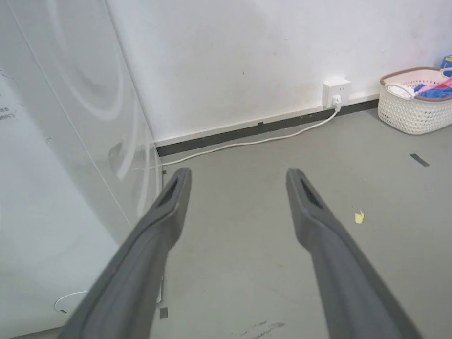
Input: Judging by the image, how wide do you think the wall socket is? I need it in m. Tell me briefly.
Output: Looks like 0.103 m.
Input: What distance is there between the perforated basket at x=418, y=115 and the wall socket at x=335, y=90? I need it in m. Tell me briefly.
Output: Close to 0.274 m.
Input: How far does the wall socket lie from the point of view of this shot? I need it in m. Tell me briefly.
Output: Maybe 0.874 m.
